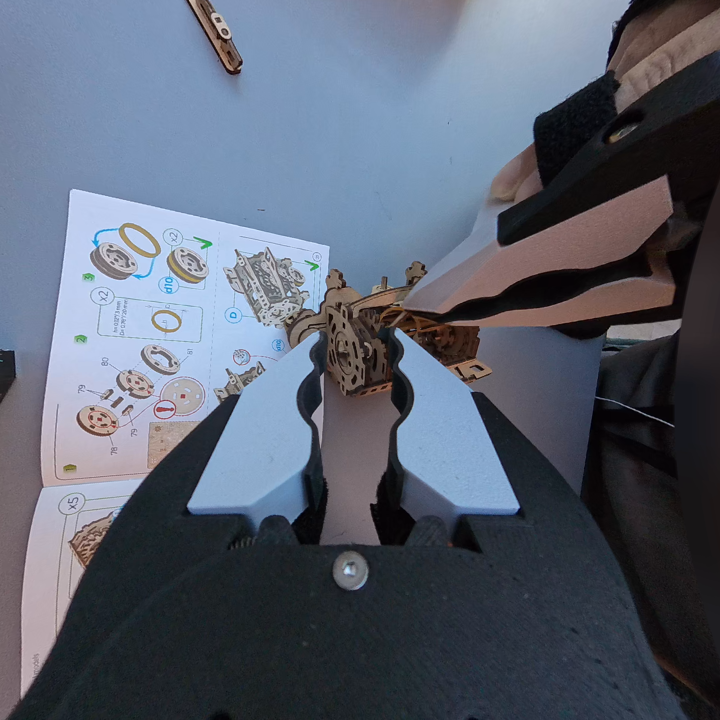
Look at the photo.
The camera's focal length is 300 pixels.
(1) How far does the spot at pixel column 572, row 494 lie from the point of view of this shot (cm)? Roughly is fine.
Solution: about 7 centimeters
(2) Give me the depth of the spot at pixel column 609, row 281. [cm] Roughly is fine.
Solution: about 11 centimeters
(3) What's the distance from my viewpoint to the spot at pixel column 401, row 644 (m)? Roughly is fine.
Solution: about 0.04 meters
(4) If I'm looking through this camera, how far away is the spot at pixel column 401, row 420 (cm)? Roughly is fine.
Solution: about 9 centimeters
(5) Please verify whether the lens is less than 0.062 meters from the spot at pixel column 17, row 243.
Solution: no
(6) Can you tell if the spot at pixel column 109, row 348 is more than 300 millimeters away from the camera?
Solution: no
